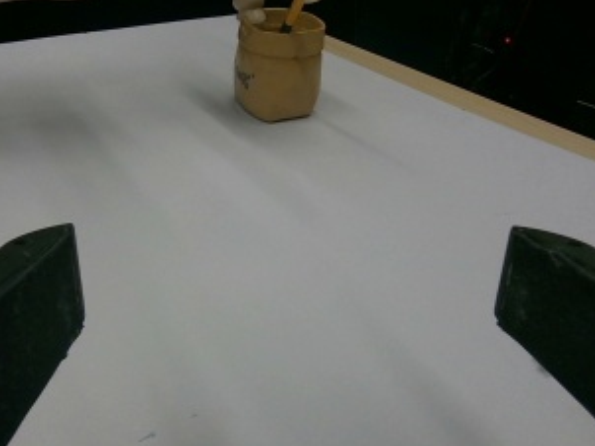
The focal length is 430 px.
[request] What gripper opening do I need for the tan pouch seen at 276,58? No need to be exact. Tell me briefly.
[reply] Approximately 7 cm.
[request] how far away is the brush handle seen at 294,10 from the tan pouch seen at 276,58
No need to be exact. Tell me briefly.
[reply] Around 5 cm.
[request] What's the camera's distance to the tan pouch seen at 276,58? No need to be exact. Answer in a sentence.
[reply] It's 34 cm away.
